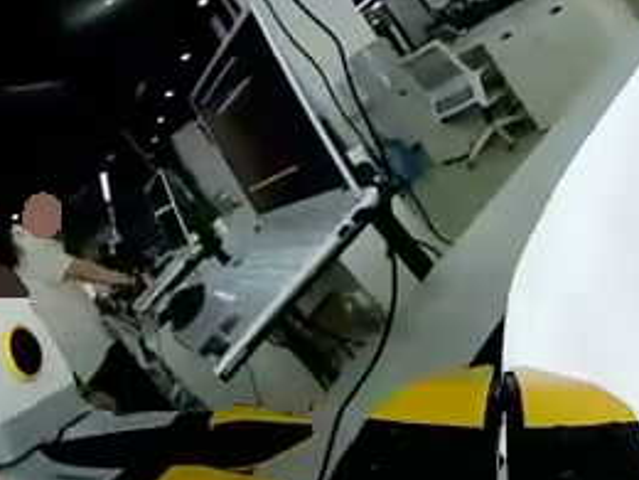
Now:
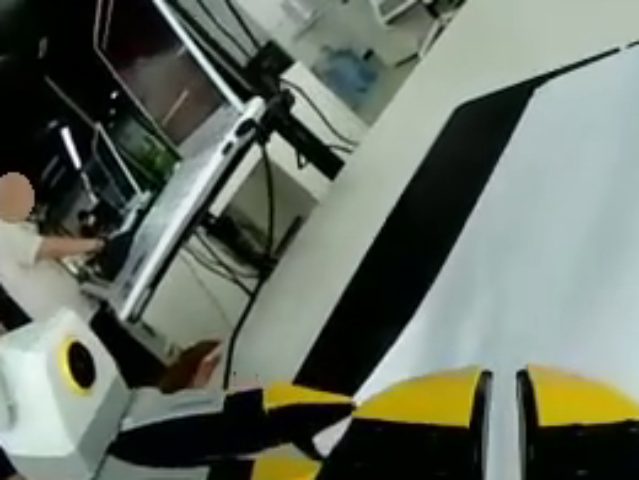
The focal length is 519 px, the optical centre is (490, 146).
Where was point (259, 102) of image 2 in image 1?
[373, 191]
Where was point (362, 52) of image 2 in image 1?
[410, 145]
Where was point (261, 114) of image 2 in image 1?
[375, 203]
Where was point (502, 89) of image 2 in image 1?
hidden
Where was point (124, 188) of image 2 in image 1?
[171, 238]
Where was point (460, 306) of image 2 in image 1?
hidden
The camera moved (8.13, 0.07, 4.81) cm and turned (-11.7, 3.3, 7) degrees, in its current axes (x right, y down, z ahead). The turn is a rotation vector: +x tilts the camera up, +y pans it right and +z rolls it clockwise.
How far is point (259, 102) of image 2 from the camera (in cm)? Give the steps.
Same point in image 1: (373, 191)
Lens distortion: too large to triangulate
Estimated depth ~ 50.2 cm
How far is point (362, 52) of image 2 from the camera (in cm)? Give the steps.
Same point in image 1: (410, 145)
Lens distortion: small
With the camera's turn undone = (410, 145) rotated by (11.7, -3.3, -7) degrees = (371, 49)
Disparity in x = 371 - 362 = 9 px, too small to triangulate
Estimated depth ~ 381.1 cm
